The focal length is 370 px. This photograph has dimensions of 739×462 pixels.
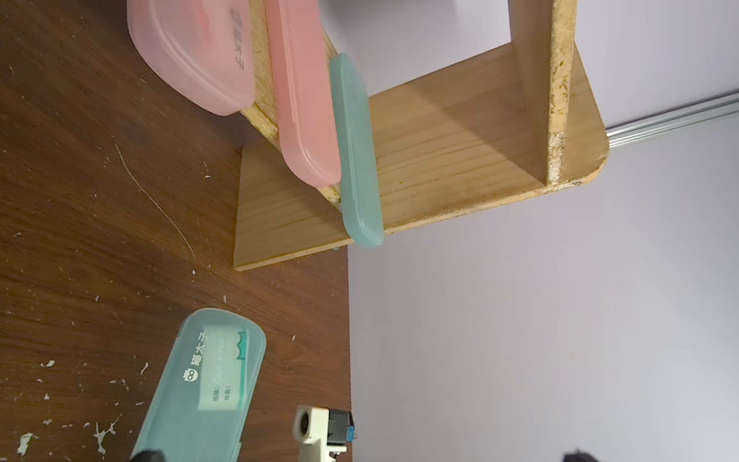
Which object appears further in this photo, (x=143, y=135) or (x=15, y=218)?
(x=143, y=135)

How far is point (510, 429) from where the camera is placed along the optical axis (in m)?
0.680

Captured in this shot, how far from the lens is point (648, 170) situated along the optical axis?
2.496 feet

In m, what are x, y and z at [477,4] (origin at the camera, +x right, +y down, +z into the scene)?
(0.165, -0.319, 0.577)

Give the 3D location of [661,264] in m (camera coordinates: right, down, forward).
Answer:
(0.553, 0.060, 0.690)

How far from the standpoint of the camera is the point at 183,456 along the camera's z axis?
28.3cm

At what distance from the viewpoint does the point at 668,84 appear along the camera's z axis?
0.711 metres

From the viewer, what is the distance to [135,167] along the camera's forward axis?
42.4 cm

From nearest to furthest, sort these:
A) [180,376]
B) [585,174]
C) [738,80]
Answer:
[180,376]
[585,174]
[738,80]

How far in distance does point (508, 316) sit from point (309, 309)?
0.405 metres

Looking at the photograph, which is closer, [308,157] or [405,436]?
[308,157]

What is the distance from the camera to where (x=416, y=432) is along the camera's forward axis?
0.739 meters

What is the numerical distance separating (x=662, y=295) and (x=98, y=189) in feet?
2.874

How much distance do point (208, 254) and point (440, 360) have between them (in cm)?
51.0

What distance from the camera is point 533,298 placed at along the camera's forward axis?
2.463 ft

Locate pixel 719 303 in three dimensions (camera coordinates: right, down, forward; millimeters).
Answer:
(616, 119, 635)

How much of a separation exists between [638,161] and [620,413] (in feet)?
1.554

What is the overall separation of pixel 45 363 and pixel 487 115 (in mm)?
485

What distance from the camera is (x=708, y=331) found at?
627 millimetres

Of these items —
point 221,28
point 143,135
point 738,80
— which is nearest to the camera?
point 221,28

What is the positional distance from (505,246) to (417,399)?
14.20 inches

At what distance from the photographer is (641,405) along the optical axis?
623mm
